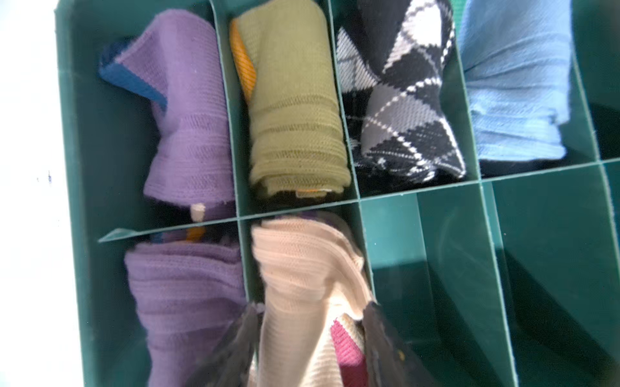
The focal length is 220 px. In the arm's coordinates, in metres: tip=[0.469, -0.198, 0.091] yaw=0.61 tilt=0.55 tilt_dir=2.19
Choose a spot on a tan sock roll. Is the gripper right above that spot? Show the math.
Tan sock roll: pixel (301, 268)
Spot straight below the gripper: (306, 315)
Gap right in the picture ≈ -0.002 m
Gap up in the picture ≈ 0.020 m
Picture right, in the arm's axes = (cos(yaw), sin(yaw)) = (cos(0.61), sin(0.61)) = (0.820, 0.573)
Picture up, in the arm's axes = (-sin(yaw), cos(yaw)) = (-0.573, 0.820)
Move = gap right × picture right + gap up × picture up = -0.002 × (0.820, 0.573) + 0.020 × (-0.573, 0.820) = (-0.013, 0.015) m
Target = tip + move = (0.469, -0.198) + (-0.013, 0.015) = (0.456, -0.183) m
Length of the move = √((-0.013)² + 0.015²) = 0.01985 m
Lined up (within 0.02 m)? 0.01985 < 0.02, so yes
